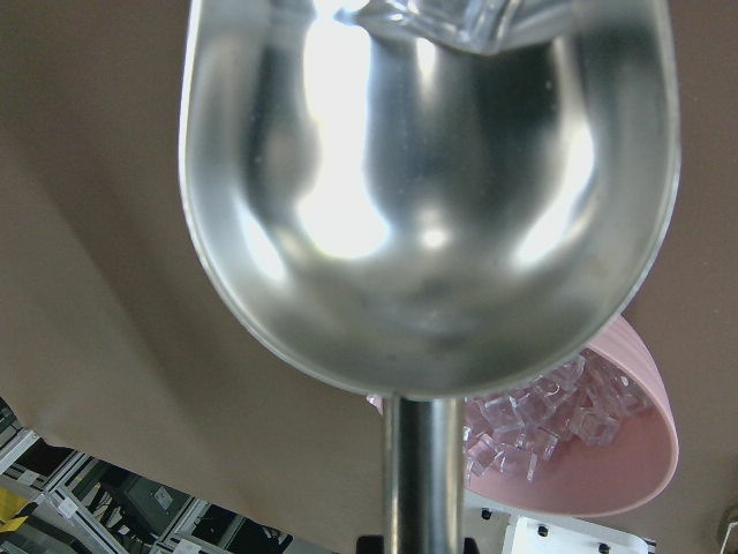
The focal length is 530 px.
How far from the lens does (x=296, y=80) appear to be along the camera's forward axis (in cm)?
13.2

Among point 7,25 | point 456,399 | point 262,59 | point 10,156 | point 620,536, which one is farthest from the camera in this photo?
point 10,156

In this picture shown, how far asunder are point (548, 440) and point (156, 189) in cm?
41.8

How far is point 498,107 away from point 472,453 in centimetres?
34.0

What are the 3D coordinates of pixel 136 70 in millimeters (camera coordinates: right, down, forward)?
(-190, -166, 433)

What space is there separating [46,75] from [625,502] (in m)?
0.58

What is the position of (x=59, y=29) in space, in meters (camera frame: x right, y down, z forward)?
(-0.258, -0.204, 0.441)

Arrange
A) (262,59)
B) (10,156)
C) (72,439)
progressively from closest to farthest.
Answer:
(262,59) → (10,156) → (72,439)

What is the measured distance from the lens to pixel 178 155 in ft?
1.60

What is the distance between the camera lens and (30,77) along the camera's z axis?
1.624 ft

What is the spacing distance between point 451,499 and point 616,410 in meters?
0.32

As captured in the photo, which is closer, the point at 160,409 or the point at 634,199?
the point at 634,199

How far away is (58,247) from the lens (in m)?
0.68

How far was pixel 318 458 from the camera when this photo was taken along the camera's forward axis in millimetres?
726

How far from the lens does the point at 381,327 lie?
0.12 meters

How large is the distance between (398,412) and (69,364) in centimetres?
98.0

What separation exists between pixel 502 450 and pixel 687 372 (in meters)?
0.15

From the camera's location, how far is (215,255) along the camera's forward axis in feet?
0.39

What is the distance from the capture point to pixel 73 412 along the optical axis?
1.08 meters

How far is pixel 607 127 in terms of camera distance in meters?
0.12

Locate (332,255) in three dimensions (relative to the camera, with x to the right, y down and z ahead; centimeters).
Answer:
(-0.9, -0.4, 12.2)

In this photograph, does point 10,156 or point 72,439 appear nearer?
point 10,156
